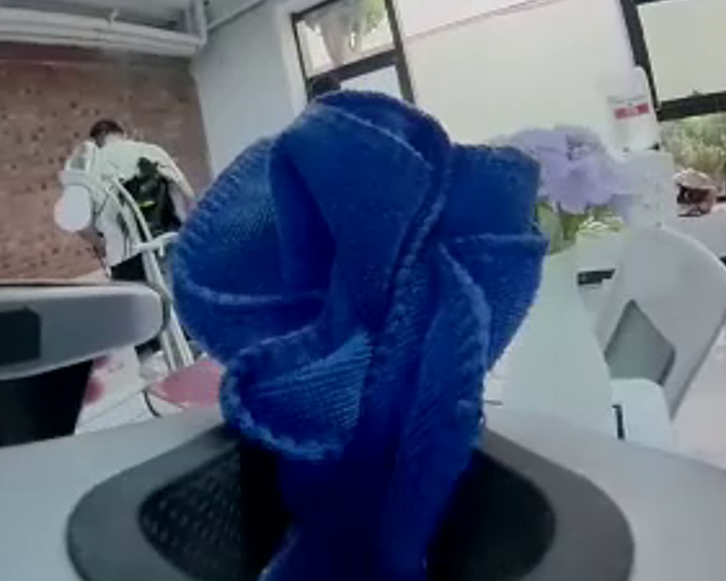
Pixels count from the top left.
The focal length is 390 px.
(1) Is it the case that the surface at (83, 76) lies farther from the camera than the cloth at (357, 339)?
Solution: Yep
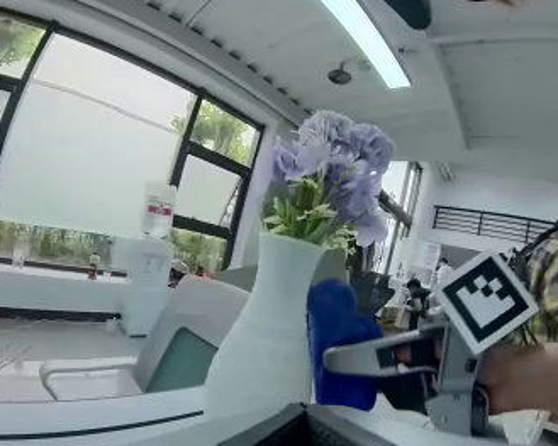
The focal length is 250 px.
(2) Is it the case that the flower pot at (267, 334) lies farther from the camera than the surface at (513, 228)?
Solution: Nope
